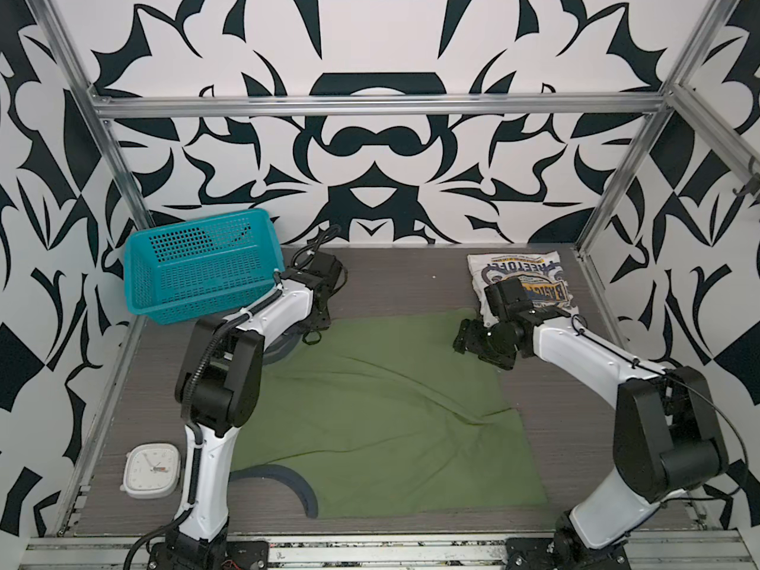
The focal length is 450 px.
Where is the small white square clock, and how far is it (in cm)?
(151, 471), 82.4 cm
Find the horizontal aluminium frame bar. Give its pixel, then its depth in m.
(451, 105), 0.945 m
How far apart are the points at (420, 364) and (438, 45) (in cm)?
65.4
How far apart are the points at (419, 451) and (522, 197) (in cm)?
70.6
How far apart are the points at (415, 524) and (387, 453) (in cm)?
13.0
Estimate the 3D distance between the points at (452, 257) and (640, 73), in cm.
58.5
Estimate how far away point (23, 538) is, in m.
0.774
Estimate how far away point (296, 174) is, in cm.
111.1
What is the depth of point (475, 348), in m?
0.846
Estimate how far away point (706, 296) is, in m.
0.853
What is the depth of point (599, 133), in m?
1.019
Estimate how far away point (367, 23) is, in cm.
84.9
